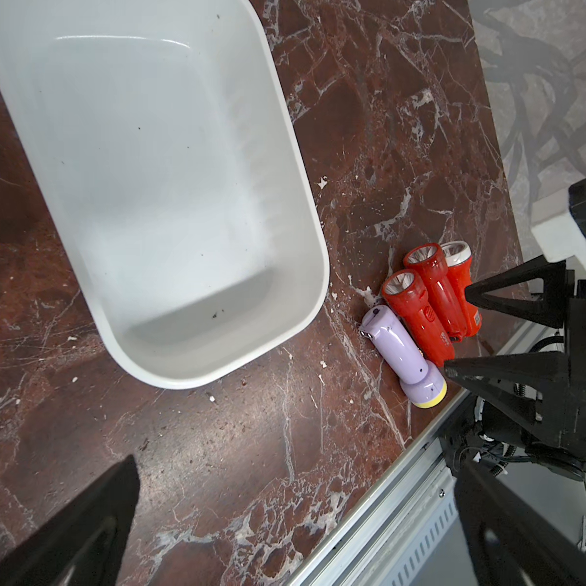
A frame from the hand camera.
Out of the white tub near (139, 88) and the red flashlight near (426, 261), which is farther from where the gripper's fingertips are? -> the red flashlight
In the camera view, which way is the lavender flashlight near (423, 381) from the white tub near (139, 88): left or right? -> right
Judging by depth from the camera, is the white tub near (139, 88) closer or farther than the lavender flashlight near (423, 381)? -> closer
